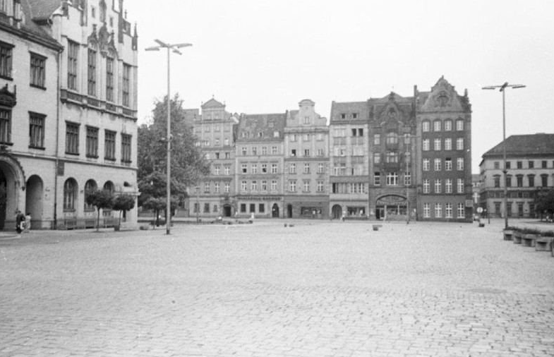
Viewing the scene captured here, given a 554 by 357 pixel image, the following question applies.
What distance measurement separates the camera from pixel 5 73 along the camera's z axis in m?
38.7

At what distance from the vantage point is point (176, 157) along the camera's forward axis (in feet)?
205

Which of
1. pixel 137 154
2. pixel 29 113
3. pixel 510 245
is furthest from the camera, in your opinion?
pixel 137 154

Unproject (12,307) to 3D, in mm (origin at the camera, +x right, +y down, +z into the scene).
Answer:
(-4749, 2311, 9945)

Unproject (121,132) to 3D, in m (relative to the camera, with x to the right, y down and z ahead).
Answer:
(-14.68, -4.30, 52.32)

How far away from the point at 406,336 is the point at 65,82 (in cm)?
4231

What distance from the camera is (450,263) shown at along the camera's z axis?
18673 millimetres

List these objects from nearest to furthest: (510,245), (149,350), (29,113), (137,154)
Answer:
(149,350)
(510,245)
(29,113)
(137,154)

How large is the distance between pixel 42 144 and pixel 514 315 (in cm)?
3962

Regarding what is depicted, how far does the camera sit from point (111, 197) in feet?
140

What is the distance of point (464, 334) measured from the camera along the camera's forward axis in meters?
8.00

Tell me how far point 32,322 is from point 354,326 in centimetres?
504

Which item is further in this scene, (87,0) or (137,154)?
(137,154)

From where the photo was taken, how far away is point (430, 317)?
9.19 meters

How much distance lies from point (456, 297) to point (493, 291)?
4.60 feet

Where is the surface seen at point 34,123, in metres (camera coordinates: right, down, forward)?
(-18.11, -4.14, 41.41)

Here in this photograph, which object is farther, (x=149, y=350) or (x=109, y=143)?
(x=109, y=143)

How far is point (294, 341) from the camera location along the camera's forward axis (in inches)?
296

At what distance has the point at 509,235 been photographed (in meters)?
34.2

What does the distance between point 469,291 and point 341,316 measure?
4393 mm

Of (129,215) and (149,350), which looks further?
(129,215)

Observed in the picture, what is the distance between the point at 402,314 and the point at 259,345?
10.6 ft

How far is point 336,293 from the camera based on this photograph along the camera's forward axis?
1167cm
